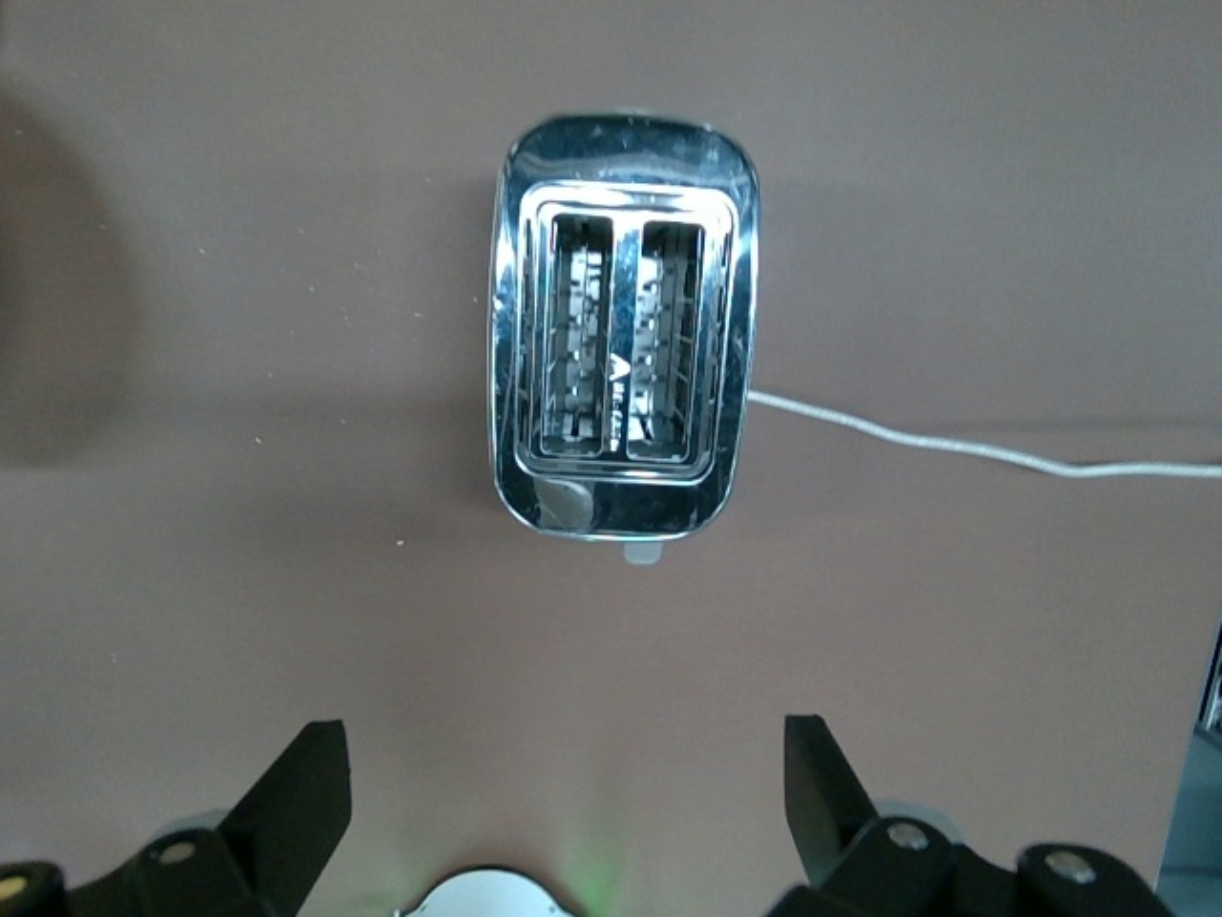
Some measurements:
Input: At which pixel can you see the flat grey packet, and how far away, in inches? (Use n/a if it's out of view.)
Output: n/a
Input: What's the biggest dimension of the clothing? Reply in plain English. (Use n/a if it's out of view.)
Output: n/a
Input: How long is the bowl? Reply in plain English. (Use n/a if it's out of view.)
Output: n/a
